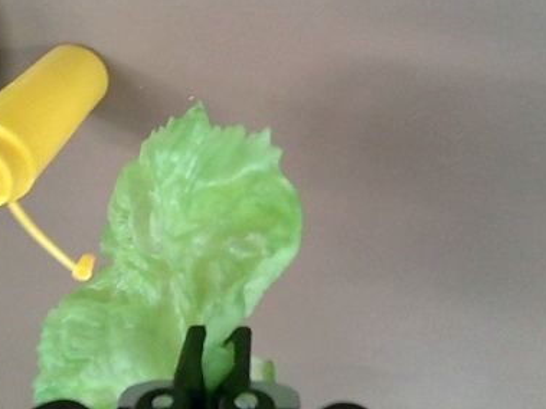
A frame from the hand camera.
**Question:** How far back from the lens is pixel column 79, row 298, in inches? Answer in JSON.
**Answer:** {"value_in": 6.7}

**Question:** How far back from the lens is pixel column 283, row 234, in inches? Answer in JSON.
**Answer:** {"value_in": 6.8}

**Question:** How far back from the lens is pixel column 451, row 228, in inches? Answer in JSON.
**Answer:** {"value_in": 17.6}

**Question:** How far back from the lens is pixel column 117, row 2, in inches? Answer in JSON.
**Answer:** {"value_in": 14.1}

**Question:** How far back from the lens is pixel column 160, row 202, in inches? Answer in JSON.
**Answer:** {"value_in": 7.0}

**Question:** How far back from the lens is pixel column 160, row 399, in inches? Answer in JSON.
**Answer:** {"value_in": 4.8}

